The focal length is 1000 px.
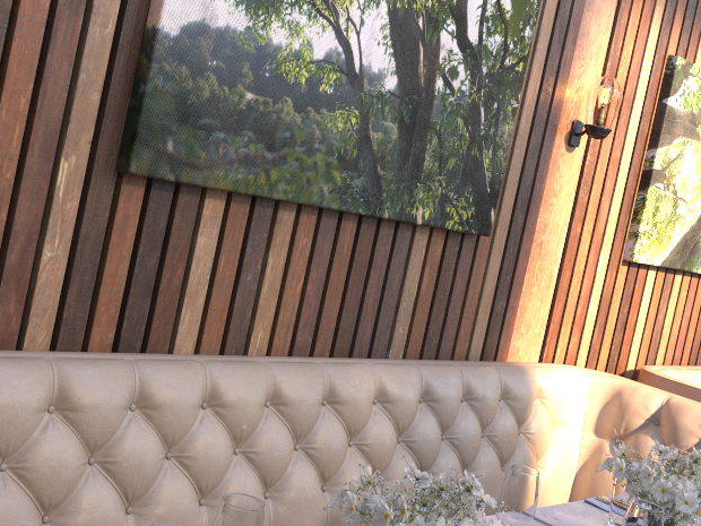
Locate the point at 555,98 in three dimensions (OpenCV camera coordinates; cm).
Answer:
(85, -68, 410)

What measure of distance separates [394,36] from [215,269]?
974 millimetres

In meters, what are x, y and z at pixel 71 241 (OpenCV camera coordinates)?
(-0.76, -0.06, 2.74)

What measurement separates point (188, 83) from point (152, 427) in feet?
3.10

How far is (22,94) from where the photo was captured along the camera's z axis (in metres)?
2.51

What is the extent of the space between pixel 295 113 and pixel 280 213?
33 cm

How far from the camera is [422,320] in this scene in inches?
149

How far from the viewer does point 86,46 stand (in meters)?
2.61

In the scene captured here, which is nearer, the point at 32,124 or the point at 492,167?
the point at 32,124

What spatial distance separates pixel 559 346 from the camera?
4501 mm

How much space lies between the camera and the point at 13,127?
2.52 m

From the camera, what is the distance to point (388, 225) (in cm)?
355

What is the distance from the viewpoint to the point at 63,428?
255cm

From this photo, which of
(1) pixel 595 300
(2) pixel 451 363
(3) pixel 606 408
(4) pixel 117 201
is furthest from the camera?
(1) pixel 595 300

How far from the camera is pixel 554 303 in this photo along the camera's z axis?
441cm

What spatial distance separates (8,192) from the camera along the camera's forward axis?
8.36 feet

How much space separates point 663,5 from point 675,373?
181 cm

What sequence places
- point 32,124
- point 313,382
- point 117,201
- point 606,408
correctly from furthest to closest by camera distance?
point 606,408
point 313,382
point 117,201
point 32,124

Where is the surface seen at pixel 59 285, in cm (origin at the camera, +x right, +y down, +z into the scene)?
(-78, 6, 271)

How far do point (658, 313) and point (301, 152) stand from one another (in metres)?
2.70

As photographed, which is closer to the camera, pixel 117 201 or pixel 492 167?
pixel 117 201

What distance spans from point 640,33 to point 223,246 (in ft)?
7.89

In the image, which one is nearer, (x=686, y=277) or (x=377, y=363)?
(x=377, y=363)
